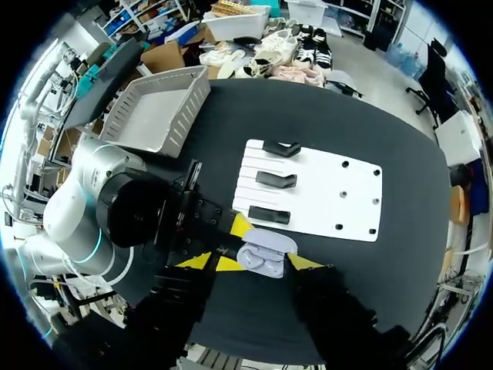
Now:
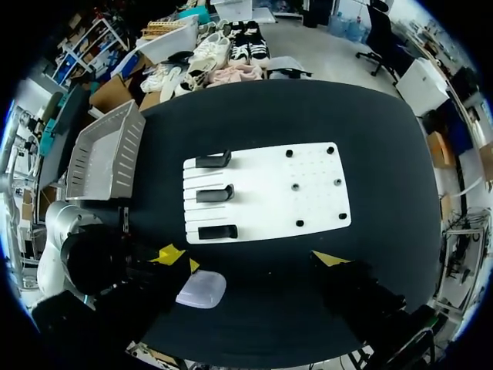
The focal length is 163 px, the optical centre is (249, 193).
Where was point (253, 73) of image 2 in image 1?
[316, 80]
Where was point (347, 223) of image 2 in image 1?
[373, 239]
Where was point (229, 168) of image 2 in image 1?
[291, 160]
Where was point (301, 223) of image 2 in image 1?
[340, 227]
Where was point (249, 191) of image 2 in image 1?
[304, 186]
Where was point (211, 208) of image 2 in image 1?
[265, 191]
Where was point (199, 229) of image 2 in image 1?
[251, 207]
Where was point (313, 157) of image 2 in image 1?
[362, 174]
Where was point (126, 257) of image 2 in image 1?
[179, 215]
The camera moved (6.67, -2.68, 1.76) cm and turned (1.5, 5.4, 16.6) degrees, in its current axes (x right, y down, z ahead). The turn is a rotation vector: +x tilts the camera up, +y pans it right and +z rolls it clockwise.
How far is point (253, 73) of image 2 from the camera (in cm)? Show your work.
Match in image 1: (316, 80)
Lens distortion: too large to triangulate
Depth by eye: about 51.9 cm
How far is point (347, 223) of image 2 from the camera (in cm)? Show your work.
Match in image 1: (373, 239)
Lens distortion: too large to triangulate
Depth by eye: about 25.0 cm
